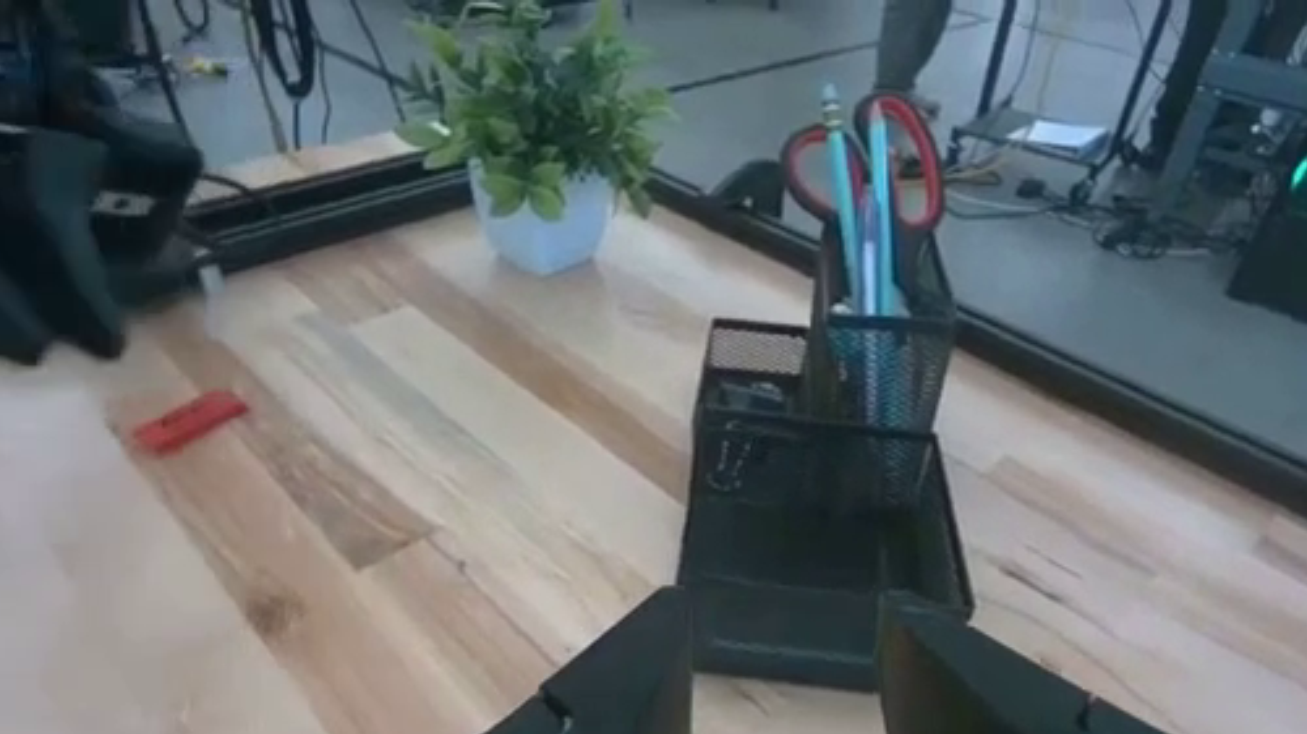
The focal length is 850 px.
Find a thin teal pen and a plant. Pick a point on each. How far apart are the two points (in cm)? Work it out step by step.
Thin teal pen: at (848, 244), depth ≈ 39.6 cm
Plant: at (545, 118), depth ≈ 48.6 cm
Offset across the image ≈ 18.6 cm
Depth offset = 48.6 - 39.6 = 9.0 cm
Total distance = √(offset across the image² + depth offset²) = √(18.6² + 9.0²) = 20.7 cm
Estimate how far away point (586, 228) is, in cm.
55.0
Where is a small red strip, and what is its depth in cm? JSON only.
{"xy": [186, 421], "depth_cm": 42.0}
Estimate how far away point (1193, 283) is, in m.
2.56
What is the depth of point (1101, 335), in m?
2.29
